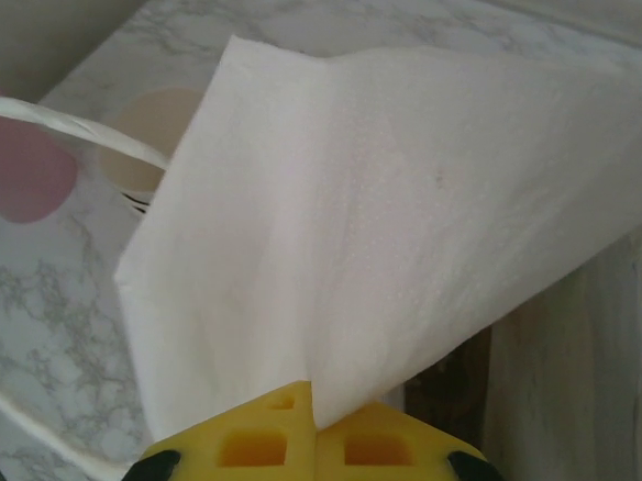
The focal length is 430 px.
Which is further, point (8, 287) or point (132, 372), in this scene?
point (8, 287)

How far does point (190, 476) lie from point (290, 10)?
0.616m

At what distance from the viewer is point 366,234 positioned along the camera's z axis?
0.263 feet

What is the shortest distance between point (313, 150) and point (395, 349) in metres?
0.046

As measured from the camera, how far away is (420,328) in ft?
0.237

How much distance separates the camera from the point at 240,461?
0.070m

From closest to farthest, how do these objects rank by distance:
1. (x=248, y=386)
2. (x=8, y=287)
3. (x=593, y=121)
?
(x=593, y=121)
(x=248, y=386)
(x=8, y=287)

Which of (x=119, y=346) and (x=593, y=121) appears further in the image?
(x=119, y=346)

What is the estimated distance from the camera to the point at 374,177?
8.1cm

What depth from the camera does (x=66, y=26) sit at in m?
0.605

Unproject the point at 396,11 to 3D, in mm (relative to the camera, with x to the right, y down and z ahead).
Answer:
(94, -287, 540)

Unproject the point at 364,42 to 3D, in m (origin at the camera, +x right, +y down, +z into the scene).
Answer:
(0.053, -0.242, 0.526)

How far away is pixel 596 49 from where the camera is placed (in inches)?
18.47

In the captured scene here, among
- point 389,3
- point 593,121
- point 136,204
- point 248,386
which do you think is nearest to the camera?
point 593,121

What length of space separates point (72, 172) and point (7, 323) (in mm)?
179

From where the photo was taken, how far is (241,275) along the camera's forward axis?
0.111 meters

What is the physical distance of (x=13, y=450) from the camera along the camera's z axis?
1.252 feet

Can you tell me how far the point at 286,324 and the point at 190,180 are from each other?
0.151 ft

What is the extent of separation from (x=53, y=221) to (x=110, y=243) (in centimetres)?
8.6

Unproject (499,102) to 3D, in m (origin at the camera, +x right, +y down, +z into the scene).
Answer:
(0.030, -0.023, 0.073)

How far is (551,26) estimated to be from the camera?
49.2cm

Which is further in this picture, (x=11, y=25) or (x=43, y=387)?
(x=11, y=25)

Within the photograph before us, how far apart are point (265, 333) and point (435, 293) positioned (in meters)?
0.049
